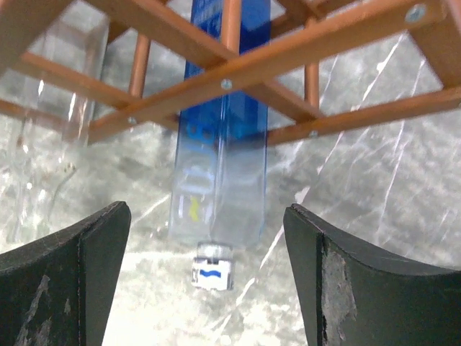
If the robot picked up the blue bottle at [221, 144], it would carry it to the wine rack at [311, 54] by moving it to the right in the frame.
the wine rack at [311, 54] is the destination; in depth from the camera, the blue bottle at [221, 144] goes closer
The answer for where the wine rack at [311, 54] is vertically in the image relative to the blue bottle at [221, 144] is up.
